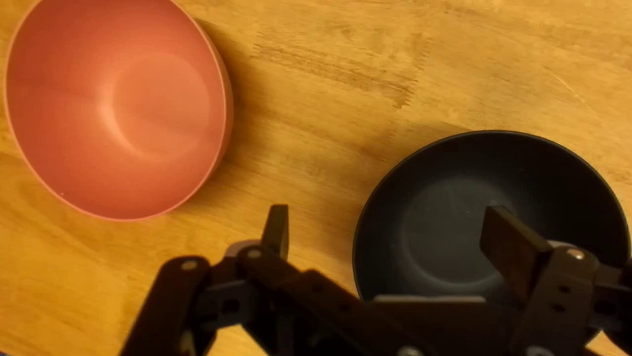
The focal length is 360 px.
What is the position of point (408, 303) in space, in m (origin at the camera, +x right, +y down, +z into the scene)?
(0.024, 0.033, 0.096)

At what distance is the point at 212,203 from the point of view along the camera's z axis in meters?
0.329

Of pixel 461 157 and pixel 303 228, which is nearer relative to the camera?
pixel 461 157

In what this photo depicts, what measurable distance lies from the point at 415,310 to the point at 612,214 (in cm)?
20.1

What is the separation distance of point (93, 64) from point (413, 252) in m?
0.310

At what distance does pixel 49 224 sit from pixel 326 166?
28.4 cm

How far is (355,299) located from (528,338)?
0.036 m

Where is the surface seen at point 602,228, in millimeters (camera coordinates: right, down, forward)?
(181, 31, 231)

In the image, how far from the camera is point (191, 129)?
0.315m

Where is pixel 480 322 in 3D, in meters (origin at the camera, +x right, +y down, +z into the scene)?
(0.040, 0.035, 0.088)

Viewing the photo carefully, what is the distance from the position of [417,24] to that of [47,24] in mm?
274

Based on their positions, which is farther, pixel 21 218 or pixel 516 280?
pixel 21 218

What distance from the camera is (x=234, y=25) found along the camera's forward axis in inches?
11.72

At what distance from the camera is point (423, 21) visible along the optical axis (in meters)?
0.277

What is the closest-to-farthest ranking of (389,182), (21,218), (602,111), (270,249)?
(270,249) → (389,182) → (602,111) → (21,218)

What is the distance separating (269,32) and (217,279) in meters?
0.238

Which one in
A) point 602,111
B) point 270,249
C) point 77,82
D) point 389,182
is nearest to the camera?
point 270,249

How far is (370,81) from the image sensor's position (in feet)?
0.952

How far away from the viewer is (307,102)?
30.0 centimetres

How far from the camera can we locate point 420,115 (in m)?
0.289

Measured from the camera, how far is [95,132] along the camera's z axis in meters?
0.314

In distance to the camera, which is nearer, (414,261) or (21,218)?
(414,261)

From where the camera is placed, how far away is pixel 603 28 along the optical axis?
0.260m
